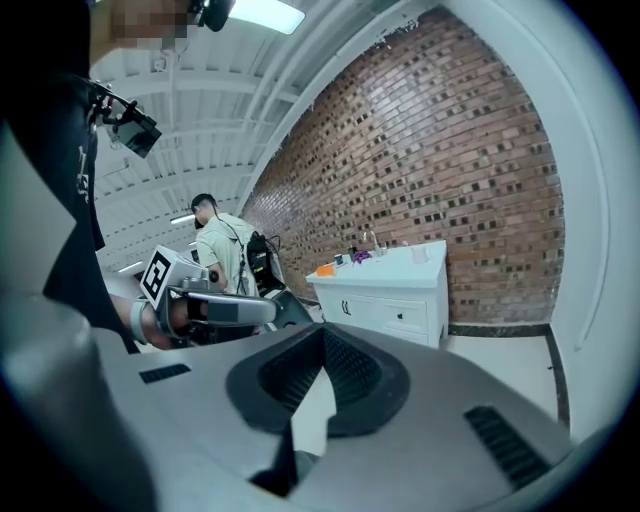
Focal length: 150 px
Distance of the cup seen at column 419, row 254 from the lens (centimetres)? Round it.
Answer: 80 cm.
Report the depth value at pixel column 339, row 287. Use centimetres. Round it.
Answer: 109 cm.
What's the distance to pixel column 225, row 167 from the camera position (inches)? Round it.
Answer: 96 in.
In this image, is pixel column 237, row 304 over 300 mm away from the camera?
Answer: Nope.
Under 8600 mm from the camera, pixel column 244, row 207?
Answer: Yep.
